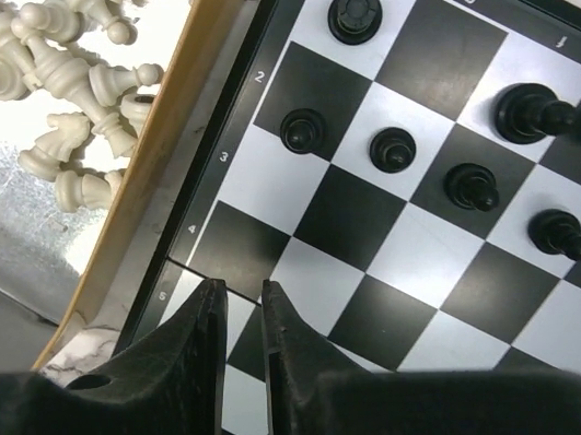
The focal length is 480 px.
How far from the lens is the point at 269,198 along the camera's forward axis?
18.0 cm

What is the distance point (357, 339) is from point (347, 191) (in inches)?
2.40

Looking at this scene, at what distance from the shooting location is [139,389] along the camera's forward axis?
67 mm

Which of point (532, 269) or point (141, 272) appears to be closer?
point (532, 269)

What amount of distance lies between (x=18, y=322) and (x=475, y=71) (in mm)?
214

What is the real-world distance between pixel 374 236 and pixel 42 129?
0.14 m

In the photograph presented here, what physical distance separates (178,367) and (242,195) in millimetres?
106

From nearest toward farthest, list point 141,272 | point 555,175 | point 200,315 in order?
point 200,315 → point 555,175 → point 141,272

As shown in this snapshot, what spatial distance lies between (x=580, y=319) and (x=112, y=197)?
18.8 centimetres

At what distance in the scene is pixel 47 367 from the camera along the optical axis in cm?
23.0

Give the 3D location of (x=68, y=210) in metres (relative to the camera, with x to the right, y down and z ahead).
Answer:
(-0.091, -0.003, 0.189)

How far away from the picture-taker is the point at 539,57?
16.0cm

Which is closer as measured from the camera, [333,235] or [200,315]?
[200,315]

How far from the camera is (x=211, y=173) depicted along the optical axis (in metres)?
0.18

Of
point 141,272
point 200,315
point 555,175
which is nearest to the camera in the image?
point 200,315

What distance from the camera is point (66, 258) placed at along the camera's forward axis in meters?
0.21

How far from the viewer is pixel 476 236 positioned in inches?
6.98

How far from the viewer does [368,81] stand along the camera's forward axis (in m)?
0.17

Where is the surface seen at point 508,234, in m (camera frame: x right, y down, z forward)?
(0.078, 0.006, 0.176)

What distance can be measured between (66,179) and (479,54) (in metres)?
0.16

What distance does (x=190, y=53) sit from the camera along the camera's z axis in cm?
14.9

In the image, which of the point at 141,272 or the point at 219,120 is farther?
the point at 141,272

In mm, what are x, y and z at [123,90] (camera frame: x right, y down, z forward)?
(-64, -49, 179)
